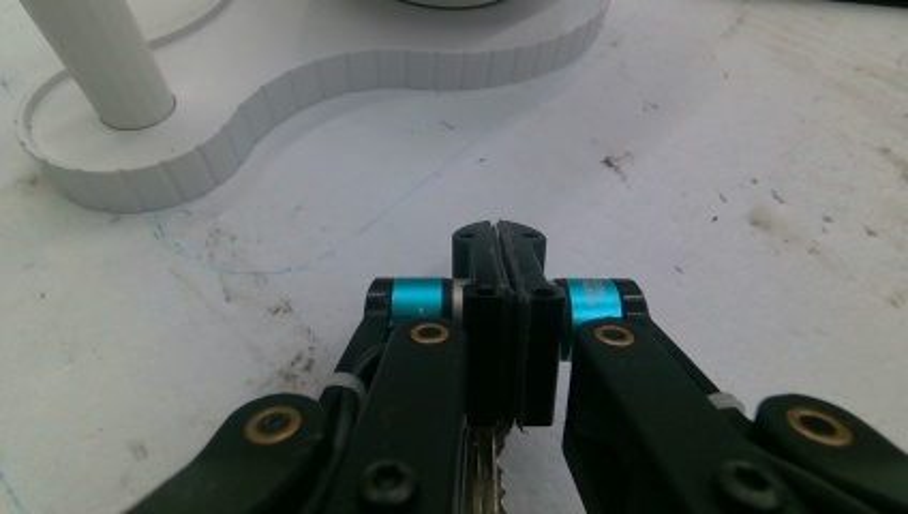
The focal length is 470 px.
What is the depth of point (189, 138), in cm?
12.6
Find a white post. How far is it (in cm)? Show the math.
Position in the image: (88, 26)
Edge pixels: (72, 74), (138, 29)
Span in the image = √((138 - 72)² + (74 - 29)²) = 80 px
Physical span ≈ 2.0 cm
Depth = focal length × physical span / span in the image = 470 × 2.0 / 80 = 11.8 cm
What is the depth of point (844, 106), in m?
0.195
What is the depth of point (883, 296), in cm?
13.5
